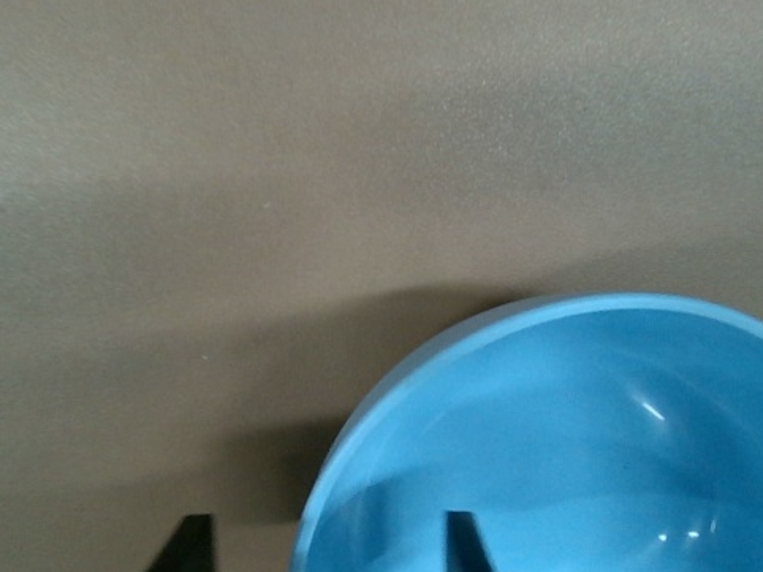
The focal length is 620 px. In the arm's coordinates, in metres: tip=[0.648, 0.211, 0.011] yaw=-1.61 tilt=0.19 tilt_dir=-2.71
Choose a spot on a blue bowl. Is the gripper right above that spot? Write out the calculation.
Blue bowl: pixel (651, 449)
Going straight down, the gripper lands at: (330, 541)
Gap right in the picture ≈ 0.091 m
Gap up in the picture ≈ 0.019 m
Picture right, in the arm's axes = (cos(yaw), sin(yaw)) = (cos(-1.61), sin(-1.61)) = (-0.039, -0.999)
Picture up, in the arm's axes = (-sin(yaw), cos(yaw)) = (0.999, -0.039)
Move = gap right × picture right + gap up × picture up = 0.091 × (-0.039, -0.999) + 0.019 × (0.999, -0.039) = (0.015, -0.092) m
Target = tip + move = (0.648, 0.211) + (0.015, -0.092) = (0.663, 0.119) m
Length of the move = √(0.015² + (-0.092)²) = 0.093 m
Lined up (within 0.02 m)? 0.093 ≥ 0.02, so no
